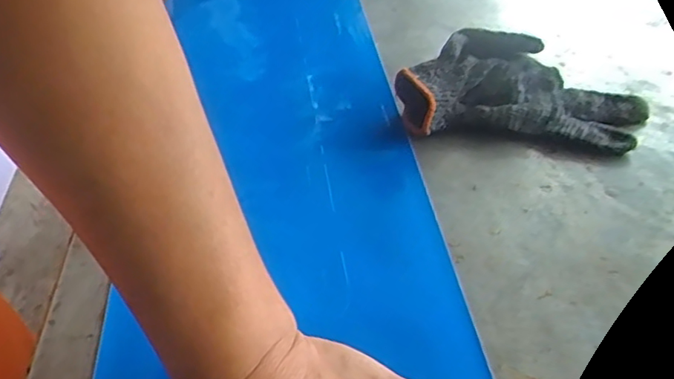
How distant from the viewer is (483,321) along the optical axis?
1.002 ft

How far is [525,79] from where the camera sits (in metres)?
0.431

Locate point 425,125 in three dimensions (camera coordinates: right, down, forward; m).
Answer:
(0.064, -0.046, 0.406)

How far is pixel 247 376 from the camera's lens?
0.227 metres

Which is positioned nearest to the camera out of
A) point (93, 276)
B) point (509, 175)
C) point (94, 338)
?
point (94, 338)

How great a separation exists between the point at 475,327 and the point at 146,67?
0.208 meters

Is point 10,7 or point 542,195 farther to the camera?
point 542,195

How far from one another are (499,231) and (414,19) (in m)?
0.285

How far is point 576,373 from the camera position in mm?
280

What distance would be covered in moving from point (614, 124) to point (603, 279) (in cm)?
14.7

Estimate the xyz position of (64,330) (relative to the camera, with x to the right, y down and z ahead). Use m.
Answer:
(-0.152, 0.078, 0.315)

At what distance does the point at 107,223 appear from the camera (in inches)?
8.56

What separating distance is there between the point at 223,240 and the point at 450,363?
0.138m

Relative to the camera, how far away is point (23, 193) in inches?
57.83

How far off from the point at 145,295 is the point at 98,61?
9.1 cm

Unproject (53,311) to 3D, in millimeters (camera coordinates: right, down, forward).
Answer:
(-163, 70, 325)

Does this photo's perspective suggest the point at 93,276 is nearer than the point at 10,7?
No

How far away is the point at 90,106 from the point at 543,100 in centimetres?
33.1

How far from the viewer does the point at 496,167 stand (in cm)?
39.3

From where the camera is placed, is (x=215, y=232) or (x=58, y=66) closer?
(x=58, y=66)

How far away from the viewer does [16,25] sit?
0.196 metres

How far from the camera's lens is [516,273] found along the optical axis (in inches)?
12.88

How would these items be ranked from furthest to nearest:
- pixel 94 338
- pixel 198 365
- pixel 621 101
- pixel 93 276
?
pixel 621 101, pixel 93 276, pixel 94 338, pixel 198 365
